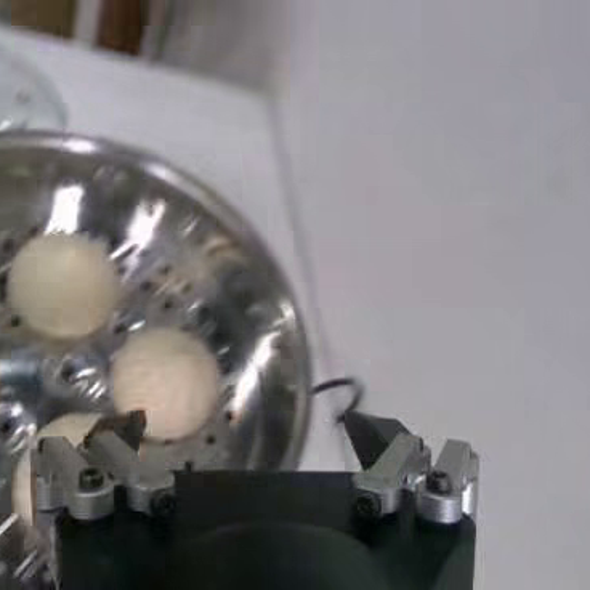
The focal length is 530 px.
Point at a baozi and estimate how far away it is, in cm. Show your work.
Location: (64, 286)
Opposite edges: (7, 286), (122, 286)
Apparent span = 122 - 7 = 115 px
Physical span ≈ 7.6 cm
Distance from the camera = focal length · physical span / apparent span = 530 · 7.6 / 115 = 35.0 cm
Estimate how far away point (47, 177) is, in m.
0.387
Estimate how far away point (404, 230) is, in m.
0.518
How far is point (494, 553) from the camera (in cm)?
38.4
